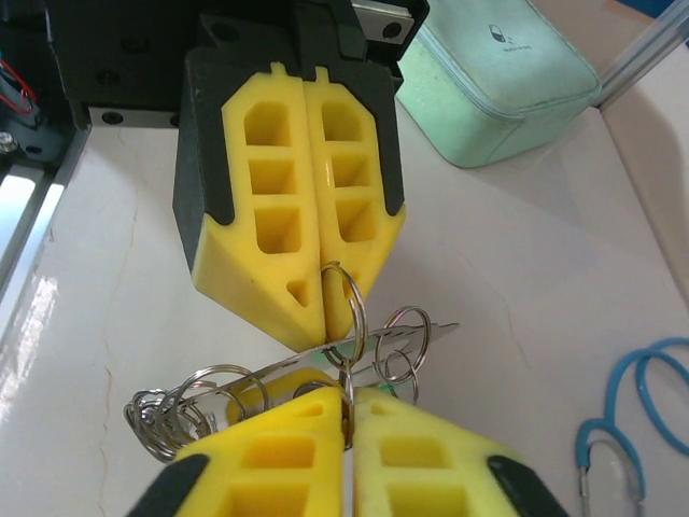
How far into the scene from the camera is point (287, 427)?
0.239ft

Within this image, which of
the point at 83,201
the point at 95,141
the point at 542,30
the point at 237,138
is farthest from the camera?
the point at 542,30

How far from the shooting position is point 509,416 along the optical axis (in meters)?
0.37

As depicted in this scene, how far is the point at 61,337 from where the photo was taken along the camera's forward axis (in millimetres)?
277

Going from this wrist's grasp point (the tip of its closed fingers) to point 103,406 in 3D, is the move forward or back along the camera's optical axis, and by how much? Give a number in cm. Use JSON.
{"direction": "forward", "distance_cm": 17.3}

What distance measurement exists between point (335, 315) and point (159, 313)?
24.7 cm

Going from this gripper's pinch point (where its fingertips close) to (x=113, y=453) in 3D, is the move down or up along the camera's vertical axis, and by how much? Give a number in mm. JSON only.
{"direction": "down", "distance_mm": 86}

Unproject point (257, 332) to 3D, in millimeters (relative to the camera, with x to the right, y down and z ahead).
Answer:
(-65, 57, 325)

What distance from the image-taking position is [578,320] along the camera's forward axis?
456mm

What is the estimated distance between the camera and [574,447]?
37.7 cm

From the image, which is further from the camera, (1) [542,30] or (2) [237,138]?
(1) [542,30]

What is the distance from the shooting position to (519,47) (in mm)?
515

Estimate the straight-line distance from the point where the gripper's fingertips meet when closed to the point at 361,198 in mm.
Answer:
49

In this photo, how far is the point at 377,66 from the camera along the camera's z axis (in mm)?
109

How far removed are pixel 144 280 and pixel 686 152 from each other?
28.69 inches

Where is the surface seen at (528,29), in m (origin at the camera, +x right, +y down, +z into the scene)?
(0.243, -0.300, 0.549)

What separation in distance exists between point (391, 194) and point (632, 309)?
51.7cm

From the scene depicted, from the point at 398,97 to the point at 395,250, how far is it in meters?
0.22

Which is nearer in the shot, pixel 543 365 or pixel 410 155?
pixel 543 365

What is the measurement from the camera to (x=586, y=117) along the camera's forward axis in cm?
68.7

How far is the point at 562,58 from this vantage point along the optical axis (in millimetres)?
536

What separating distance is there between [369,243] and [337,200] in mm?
13

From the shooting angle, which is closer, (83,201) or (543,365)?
(83,201)

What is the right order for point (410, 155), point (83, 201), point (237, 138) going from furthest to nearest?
point (410, 155) → point (83, 201) → point (237, 138)

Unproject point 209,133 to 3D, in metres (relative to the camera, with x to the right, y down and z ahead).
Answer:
(-0.028, -0.026, 0.088)

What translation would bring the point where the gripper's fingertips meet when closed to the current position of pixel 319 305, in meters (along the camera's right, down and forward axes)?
(-0.007, -0.023, 0.002)

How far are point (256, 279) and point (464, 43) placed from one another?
480 millimetres
